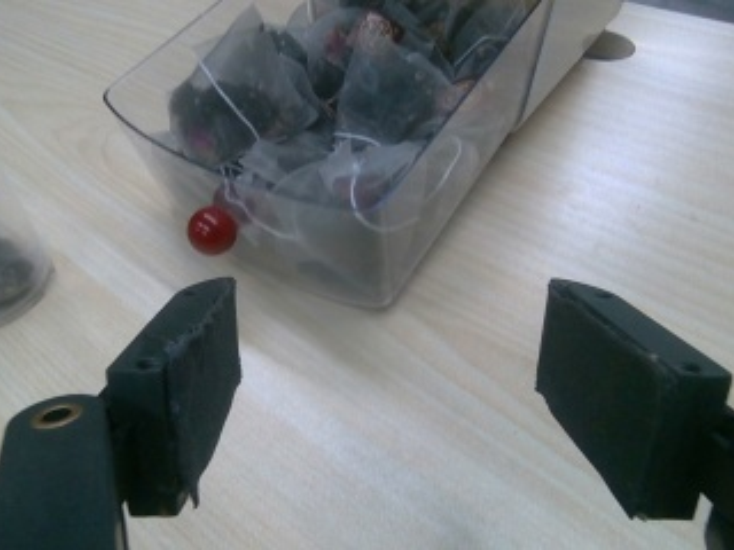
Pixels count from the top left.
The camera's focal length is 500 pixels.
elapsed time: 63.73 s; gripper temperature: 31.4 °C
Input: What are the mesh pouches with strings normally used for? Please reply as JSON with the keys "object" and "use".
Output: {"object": "tea bag", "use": "steeping in hot water to make tea"}
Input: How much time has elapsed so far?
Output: The elapsed time is 63.73 s.
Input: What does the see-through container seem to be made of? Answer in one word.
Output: Plastic
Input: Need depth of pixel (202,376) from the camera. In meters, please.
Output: 0.076
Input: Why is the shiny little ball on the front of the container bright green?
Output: It's red, not green.
